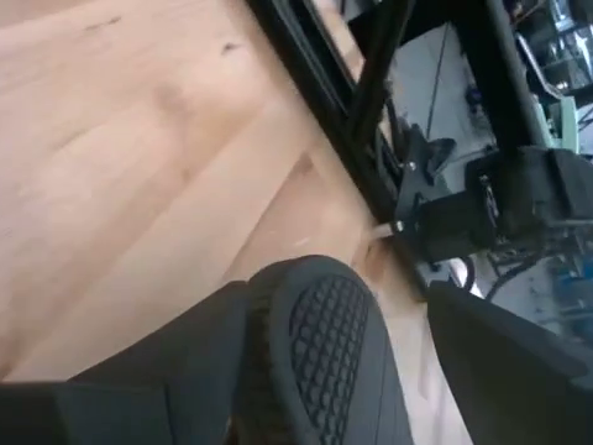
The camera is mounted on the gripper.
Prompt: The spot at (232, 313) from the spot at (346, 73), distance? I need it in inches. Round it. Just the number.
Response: 11

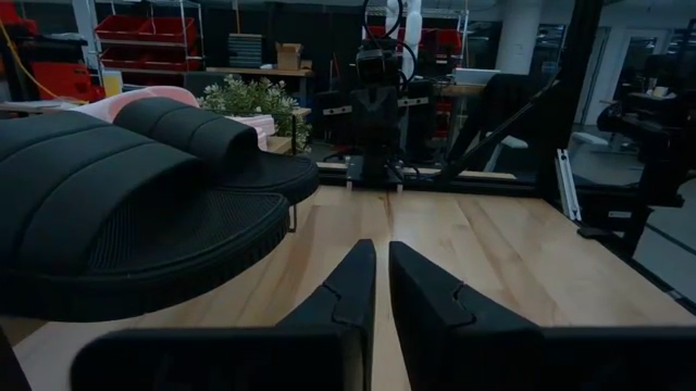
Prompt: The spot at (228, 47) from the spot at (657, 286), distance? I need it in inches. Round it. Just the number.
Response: 201

